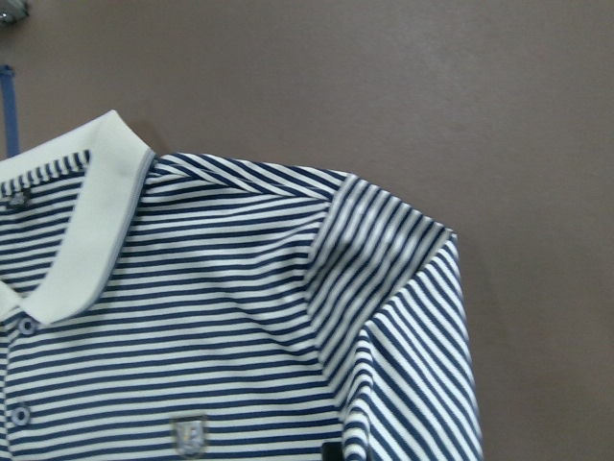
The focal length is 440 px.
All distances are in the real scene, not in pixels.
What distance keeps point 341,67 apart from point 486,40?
0.079 meters

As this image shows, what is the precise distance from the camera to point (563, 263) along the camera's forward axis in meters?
0.211

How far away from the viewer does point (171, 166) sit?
0.253 meters

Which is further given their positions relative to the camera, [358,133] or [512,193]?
[358,133]

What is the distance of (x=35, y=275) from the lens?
27.1cm

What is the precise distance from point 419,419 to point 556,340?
0.091 meters

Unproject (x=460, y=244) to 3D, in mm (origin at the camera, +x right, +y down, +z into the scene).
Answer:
(77, 8, 223)

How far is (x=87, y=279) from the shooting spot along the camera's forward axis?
25.2cm

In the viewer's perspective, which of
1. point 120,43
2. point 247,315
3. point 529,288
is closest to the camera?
point 529,288

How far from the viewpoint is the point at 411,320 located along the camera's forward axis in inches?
6.89

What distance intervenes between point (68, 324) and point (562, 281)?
0.871 feet

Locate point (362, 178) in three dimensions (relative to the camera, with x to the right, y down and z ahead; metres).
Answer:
(0.029, -0.028, 0.241)

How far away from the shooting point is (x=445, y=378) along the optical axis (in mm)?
168

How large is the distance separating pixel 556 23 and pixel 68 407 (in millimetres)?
336

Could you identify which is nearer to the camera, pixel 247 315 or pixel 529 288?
pixel 529 288

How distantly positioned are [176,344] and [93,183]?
0.107 m

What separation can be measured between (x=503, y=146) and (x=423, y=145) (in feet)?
0.129

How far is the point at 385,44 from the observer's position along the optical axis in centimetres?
25.0

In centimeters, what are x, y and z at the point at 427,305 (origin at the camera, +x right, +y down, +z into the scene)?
(4.9, 3.1, 18.1)

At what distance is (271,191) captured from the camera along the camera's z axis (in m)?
0.246

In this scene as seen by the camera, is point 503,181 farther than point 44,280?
No

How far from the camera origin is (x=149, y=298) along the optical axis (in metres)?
0.251

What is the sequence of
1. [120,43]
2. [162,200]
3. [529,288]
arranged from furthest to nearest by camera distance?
1. [120,43]
2. [162,200]
3. [529,288]
